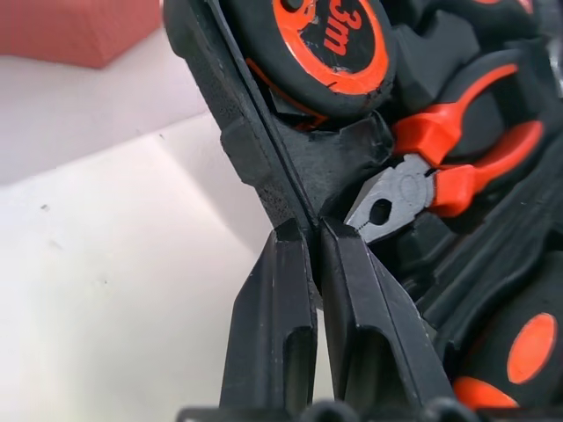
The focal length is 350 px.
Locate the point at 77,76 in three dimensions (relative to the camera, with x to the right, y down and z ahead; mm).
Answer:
(-175, -115, 296)

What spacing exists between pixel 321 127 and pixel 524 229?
0.092 meters

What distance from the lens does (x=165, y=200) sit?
187 mm

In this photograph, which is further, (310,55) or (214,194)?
(214,194)

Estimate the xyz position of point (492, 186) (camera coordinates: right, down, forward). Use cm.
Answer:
(8.3, -0.9, 13.6)

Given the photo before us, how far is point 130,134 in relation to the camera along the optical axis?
227 millimetres

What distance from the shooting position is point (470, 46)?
14.0 cm

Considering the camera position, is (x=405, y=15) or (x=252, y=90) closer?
(x=252, y=90)

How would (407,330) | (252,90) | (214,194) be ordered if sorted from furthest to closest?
(214,194) > (252,90) > (407,330)

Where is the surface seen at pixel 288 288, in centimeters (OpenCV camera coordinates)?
(0.1, 1.5, 6.8)

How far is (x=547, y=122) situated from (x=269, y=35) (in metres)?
0.133

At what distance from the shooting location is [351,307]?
0.064m

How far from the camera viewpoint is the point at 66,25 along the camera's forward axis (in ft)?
0.896

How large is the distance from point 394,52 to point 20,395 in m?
0.174

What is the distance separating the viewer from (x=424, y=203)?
121 mm

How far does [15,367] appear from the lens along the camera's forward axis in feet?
0.411

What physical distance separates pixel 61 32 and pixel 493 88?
12.27 inches

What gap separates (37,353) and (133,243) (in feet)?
0.191

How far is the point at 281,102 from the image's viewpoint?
10.2 cm

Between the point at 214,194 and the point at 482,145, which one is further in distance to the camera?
the point at 214,194

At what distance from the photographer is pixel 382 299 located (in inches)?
2.65

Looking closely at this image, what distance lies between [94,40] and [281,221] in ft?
0.886

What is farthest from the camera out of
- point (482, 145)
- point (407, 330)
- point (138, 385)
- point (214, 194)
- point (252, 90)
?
point (214, 194)
